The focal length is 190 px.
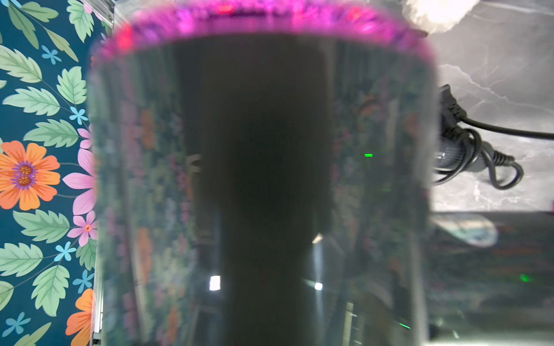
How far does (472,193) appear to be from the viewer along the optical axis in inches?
9.05

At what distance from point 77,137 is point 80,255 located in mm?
213

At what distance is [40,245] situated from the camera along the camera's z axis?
0.33 m

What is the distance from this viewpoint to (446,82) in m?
0.25

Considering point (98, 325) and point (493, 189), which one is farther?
point (98, 325)

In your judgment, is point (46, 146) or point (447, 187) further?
point (46, 146)

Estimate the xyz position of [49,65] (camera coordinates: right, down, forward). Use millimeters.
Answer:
(-407, -191, 361)

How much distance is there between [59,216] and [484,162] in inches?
25.60

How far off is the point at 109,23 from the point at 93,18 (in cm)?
4.9

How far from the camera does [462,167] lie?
0.22 metres

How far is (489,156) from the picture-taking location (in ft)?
0.73

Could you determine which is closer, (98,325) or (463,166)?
(463,166)

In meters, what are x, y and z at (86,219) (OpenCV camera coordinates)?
(-0.353, 0.084, 0.377)

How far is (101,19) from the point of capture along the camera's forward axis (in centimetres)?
43.0

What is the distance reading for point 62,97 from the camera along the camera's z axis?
0.37m

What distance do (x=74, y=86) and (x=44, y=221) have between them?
0.821ft

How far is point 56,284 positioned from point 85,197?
0.14 meters

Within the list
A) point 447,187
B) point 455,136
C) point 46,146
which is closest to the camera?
point 455,136

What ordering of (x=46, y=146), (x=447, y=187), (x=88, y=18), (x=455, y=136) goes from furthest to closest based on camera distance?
(x=88, y=18)
(x=46, y=146)
(x=447, y=187)
(x=455, y=136)

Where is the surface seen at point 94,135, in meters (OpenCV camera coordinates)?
(-0.214, -0.045, 0.239)

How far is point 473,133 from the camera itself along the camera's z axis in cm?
21.4

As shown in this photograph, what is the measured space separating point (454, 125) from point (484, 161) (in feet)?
0.21

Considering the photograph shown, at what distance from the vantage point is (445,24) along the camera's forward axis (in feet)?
0.79
